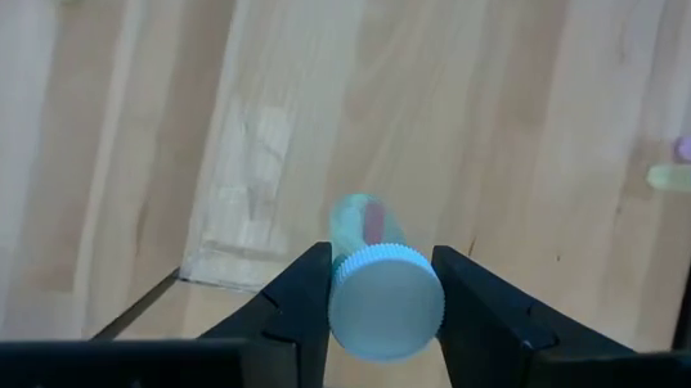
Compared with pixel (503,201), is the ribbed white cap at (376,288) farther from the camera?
No
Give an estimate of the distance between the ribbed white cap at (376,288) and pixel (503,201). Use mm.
It comes to 325 millimetres.
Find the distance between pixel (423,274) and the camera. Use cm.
About 9.2 centimetres from the camera.
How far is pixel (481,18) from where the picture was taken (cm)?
Depth: 32.8 centimetres.
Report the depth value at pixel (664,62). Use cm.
It's about 39.6 centimetres away.
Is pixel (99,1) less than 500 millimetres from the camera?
Yes
